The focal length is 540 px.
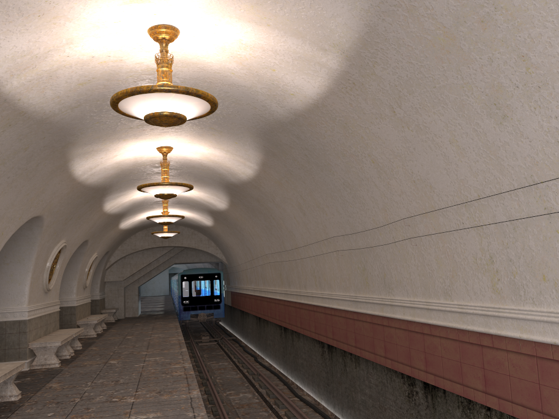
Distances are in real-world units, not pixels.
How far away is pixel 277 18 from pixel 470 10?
6.02 feet

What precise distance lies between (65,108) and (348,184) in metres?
3.70

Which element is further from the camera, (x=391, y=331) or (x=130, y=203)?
(x=130, y=203)

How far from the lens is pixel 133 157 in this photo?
1025 centimetres

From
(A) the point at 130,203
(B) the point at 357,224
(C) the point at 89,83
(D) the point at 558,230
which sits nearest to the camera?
(D) the point at 558,230

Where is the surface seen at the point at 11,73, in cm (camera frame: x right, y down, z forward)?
(-251, -128, 510)

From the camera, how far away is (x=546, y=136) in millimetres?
3738

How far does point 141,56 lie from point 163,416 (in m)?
4.18

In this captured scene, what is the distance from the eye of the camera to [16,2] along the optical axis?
13.6 ft

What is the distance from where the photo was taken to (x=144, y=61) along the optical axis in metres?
5.96

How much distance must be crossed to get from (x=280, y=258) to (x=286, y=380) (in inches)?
122

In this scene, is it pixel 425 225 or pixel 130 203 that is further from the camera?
pixel 130 203

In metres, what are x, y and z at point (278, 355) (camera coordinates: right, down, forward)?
(-0.03, 4.05, 15.12)

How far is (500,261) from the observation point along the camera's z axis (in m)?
4.72

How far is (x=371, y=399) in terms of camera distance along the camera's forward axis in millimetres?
8247

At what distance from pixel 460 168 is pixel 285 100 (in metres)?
2.45

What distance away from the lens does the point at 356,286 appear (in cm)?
844

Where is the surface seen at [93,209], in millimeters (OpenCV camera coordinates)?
(-4464, -9, 13079)

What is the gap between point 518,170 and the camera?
13.6 ft

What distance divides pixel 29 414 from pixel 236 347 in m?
14.0

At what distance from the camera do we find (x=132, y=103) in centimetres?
492

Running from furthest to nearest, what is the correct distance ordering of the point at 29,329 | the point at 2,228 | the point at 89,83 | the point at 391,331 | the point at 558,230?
the point at 29,329 → the point at 2,228 → the point at 391,331 → the point at 89,83 → the point at 558,230
